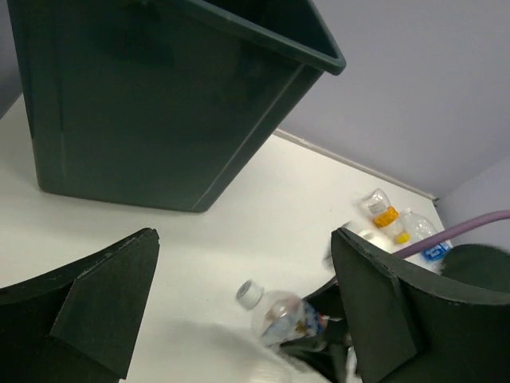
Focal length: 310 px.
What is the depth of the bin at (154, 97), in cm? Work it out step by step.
True size ≈ 27.3 cm
Edges: (26, 105), (294, 105)
Size in the image = 294 - 26 = 268 px
Depth = focal length × true size / size in the image = 310 × 27.3 / 268 = 31.6 cm
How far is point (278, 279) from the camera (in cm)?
54.7
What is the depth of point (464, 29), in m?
0.64
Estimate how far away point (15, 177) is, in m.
0.44
